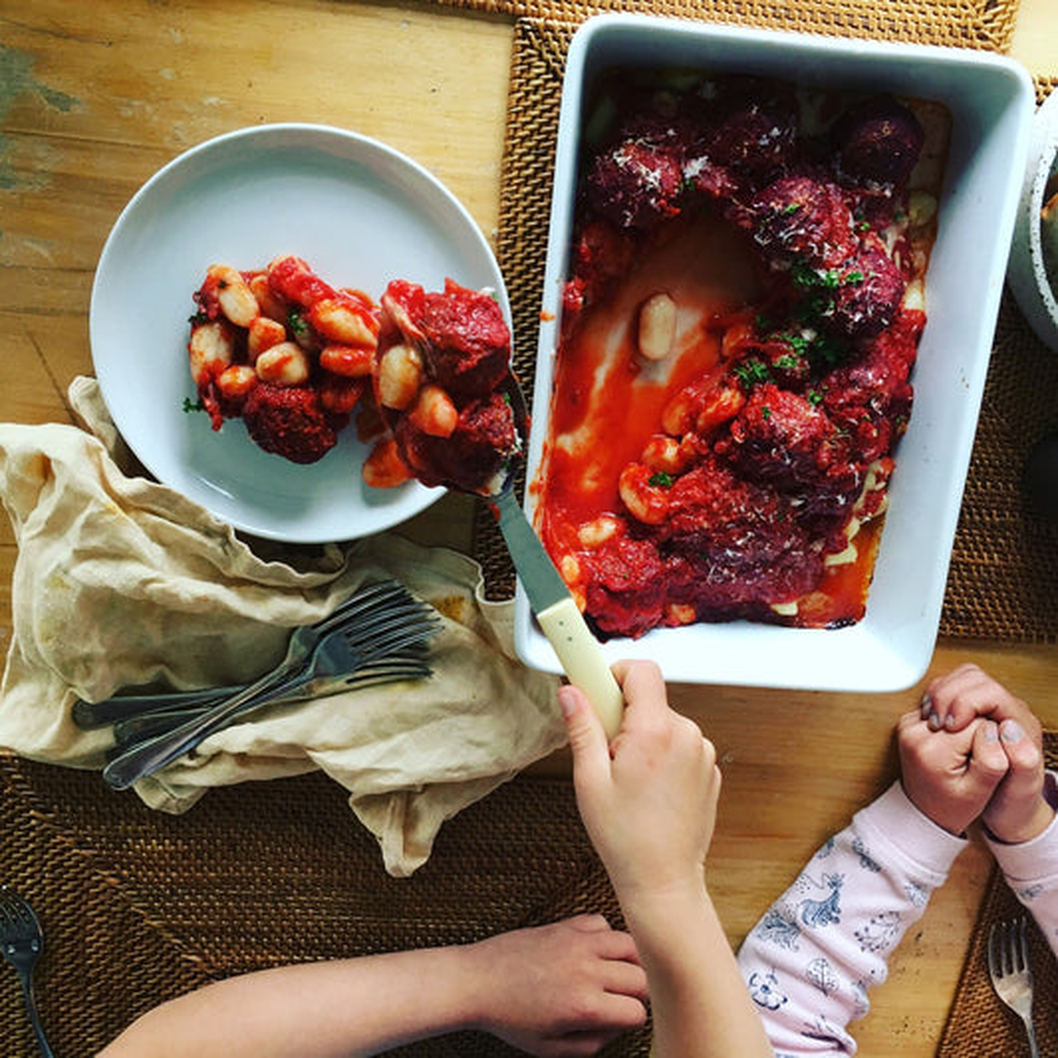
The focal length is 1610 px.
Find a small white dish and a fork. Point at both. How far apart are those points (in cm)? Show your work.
Small white dish: at (937, 366), depth ≈ 83.7 cm
Fork: at (292, 660), depth ≈ 88.7 cm
Offset across the image ≈ 37.6 cm
Depth offset = 88.7 − 83.7 = 5.0 cm
Straight-line distance = √(offset across the image² + depth offset²) = √(37.6² + 5.0²) = 37.9 cm
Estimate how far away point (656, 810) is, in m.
0.781
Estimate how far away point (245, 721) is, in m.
0.895
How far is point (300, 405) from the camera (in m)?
0.827
